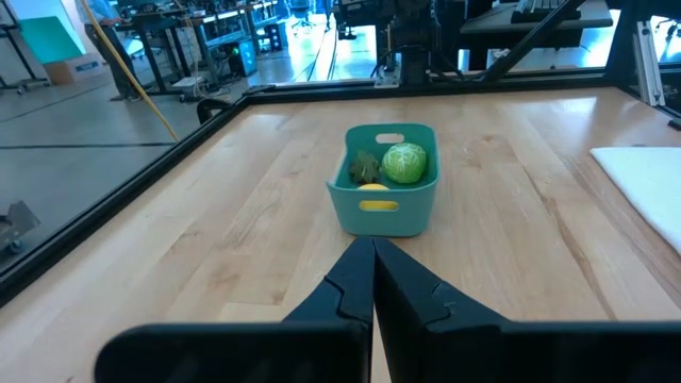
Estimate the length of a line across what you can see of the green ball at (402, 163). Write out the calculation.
Physical span ≈ 4.9 cm
Edge pixels: (382, 163), (426, 163)
Span in the image = 426 − 382 = 44 px
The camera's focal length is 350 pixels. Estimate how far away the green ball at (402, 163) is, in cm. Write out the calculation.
Depth = focal length × physical span ÷ span in the image = 350 × 4.9 ÷ 44 = 39.0 cm
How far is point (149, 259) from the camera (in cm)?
33.8
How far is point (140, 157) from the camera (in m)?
2.725
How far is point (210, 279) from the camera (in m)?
0.306
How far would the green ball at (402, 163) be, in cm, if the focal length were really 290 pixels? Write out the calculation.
Depth = focal length × physical span ÷ span in the image = 290 × 4.9 ÷ 44 = 32.3 cm
